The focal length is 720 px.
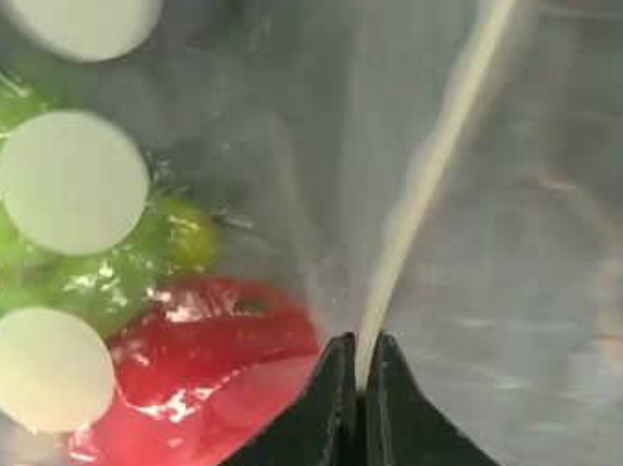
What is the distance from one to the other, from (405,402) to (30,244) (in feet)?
0.300

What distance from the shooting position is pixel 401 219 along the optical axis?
0.244 m

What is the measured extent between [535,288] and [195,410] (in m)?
0.125

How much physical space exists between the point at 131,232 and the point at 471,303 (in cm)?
13.1

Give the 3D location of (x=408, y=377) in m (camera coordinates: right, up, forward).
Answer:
(0.017, -0.025, 0.121)

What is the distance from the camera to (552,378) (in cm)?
24.7

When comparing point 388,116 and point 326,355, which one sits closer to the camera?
point 326,355

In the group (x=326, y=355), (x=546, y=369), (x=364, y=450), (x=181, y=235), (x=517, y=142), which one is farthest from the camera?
(x=546, y=369)

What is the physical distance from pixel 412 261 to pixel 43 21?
0.145 m

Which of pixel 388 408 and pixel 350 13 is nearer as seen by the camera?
pixel 388 408

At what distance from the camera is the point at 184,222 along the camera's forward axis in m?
0.165

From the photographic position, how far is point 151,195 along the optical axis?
0.519ft

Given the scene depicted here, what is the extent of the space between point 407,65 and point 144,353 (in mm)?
118

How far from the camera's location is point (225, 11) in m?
0.230

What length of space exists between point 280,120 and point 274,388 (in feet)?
0.337

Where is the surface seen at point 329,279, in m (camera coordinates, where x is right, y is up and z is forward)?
(0.007, -0.017, 0.257)

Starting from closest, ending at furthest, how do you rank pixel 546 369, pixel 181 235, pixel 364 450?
pixel 364 450 < pixel 181 235 < pixel 546 369

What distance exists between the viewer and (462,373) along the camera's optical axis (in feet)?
0.850

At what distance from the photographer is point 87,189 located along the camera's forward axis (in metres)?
0.154

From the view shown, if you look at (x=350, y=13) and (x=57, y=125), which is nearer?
(x=57, y=125)

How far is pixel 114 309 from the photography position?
162 mm

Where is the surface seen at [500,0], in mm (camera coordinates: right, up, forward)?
(55, 67, 206)

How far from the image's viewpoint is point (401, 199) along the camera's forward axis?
0.240m
